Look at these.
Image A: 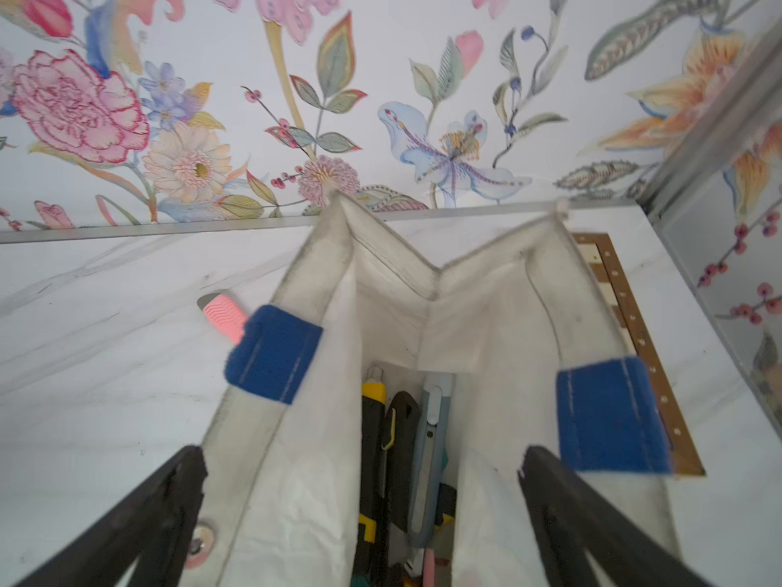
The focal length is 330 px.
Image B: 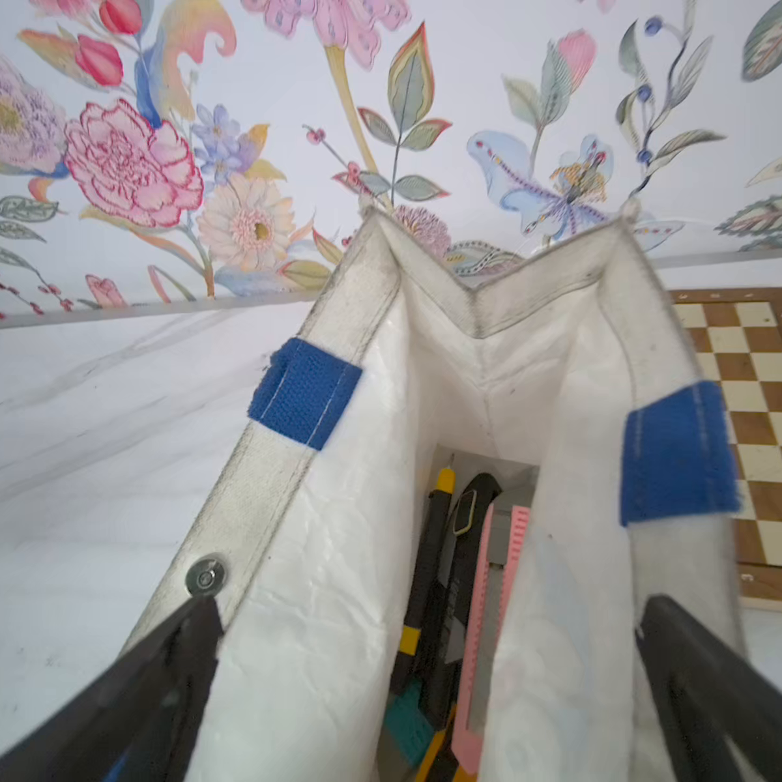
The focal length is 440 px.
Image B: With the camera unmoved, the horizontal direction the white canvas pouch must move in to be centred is left.
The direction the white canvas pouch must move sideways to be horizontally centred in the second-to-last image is right.
